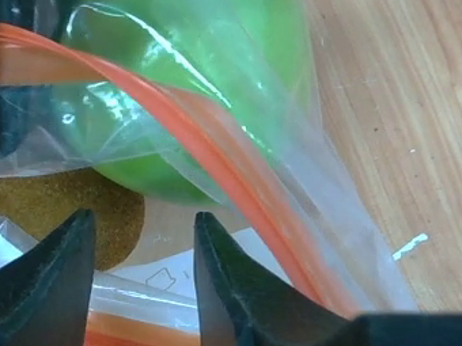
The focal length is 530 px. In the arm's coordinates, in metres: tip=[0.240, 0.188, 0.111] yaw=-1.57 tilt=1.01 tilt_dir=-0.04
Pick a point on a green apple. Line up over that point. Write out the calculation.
Green apple: at (194, 26)
Going straight down, the gripper lands at: (137, 227)
Error right in the image: about 0.013 m
Error up in the image: about 0.055 m
Image right, in the arm's axes = (cos(yaw), sin(yaw)) = (cos(-1.57), sin(-1.57)) = (0.001, -1.000)
Image up, in the arm's axes = (-sin(yaw), cos(yaw)) = (1.000, 0.001)
Move = error right * image right + error up * image up = 0.013 * (0.001, -1.000) + 0.055 * (1.000, 0.001) = (0.055, -0.013) m
Target = tip + move = (0.240, 0.188) + (0.055, -0.013) = (0.295, 0.175) m
Distance to move = sqrt(0.055^2 + (-0.013)^2) = 0.057 m
Lined up before the move (within 0.02 m)? 0.057 >= 0.02, so no
